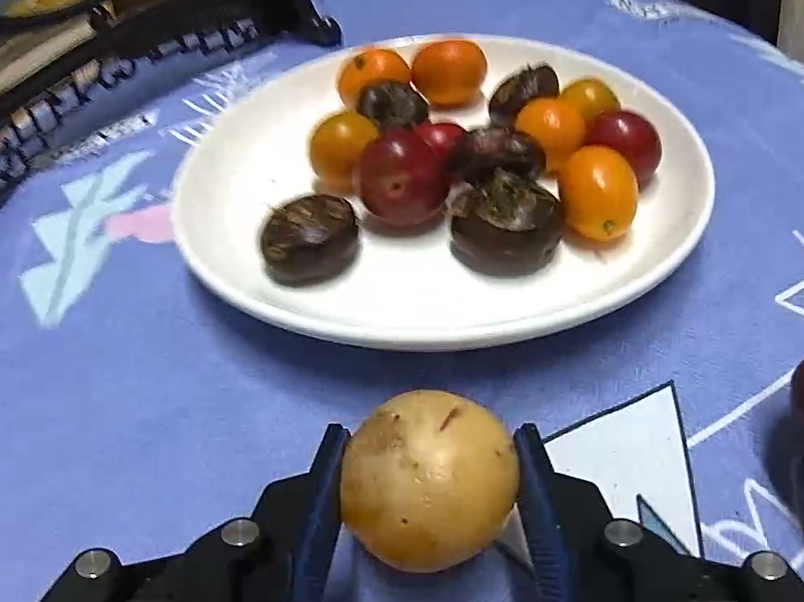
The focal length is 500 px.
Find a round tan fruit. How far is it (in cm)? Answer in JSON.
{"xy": [428, 482], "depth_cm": 9.5}
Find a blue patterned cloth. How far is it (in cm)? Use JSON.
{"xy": [71, 398], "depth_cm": 17.6}
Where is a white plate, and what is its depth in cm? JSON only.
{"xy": [421, 301], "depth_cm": 18.7}
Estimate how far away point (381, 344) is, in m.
0.142
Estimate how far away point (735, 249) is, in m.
0.201
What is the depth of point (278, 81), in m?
0.273
